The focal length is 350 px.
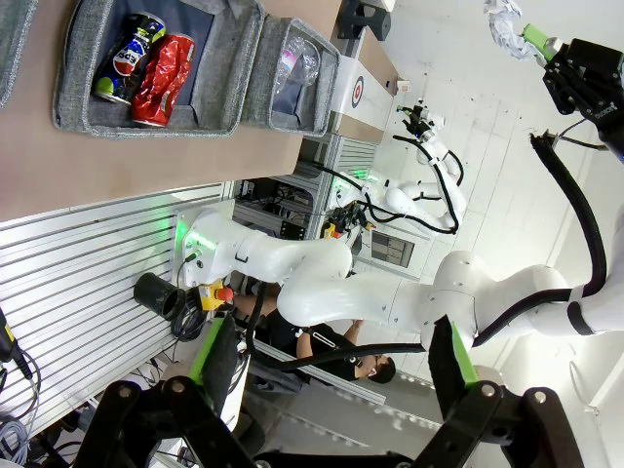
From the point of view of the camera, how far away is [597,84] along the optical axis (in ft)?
0.787

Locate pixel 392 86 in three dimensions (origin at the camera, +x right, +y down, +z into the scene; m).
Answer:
(0.572, -1.141, 2.446)

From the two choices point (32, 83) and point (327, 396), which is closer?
point (32, 83)

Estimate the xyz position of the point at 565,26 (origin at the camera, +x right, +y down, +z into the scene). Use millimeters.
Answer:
(2178, -1852, 2120)

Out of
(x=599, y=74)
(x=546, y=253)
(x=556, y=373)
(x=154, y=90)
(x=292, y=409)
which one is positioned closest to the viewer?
(x=599, y=74)

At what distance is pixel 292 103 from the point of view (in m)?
0.819

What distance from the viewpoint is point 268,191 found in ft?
7.528

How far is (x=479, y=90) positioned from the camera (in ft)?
9.279

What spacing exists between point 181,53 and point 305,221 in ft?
5.465

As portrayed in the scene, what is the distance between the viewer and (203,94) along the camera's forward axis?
20.33 inches

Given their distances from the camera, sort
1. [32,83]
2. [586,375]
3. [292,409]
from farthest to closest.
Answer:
[292,409], [586,375], [32,83]

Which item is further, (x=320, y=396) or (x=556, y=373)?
(x=320, y=396)

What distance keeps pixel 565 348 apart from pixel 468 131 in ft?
6.771

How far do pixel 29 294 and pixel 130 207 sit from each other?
271mm

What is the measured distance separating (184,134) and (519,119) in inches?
126.82

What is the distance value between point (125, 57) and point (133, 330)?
0.662 metres

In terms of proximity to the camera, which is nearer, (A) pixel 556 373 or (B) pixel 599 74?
(B) pixel 599 74

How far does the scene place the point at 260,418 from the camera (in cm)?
310.0

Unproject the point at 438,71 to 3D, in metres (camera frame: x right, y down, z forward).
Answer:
(1.147, -1.566, 2.935)

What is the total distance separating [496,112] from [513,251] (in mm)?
1319

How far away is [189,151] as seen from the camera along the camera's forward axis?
56.0 cm

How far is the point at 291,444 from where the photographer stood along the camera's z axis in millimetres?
2890

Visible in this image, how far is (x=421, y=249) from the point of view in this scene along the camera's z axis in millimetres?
3424
